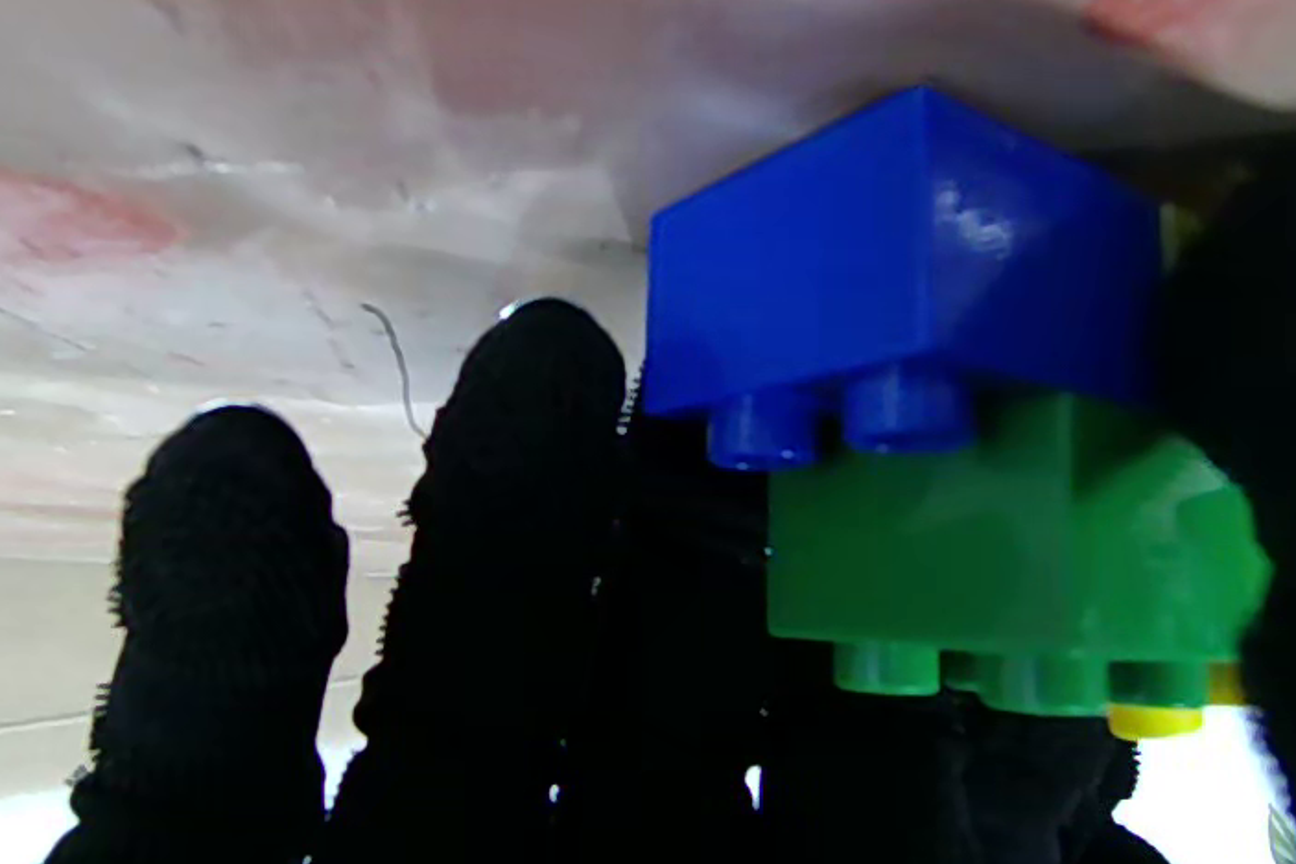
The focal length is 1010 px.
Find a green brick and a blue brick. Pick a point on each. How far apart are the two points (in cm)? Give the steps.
Green brick: at (1048, 553), depth ≈ 7.3 cm
Blue brick: at (915, 268), depth ≈ 6.7 cm
Difference across the image ≈ 2.3 cm
Depth difference = 7.3 − 6.7 = 0.6 cm
Distance = √(difference across the image² + depth difference²) = √(2.3² + 0.6²) = 2.4 cm
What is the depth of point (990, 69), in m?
0.070
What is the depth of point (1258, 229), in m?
0.074
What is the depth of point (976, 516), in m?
0.076
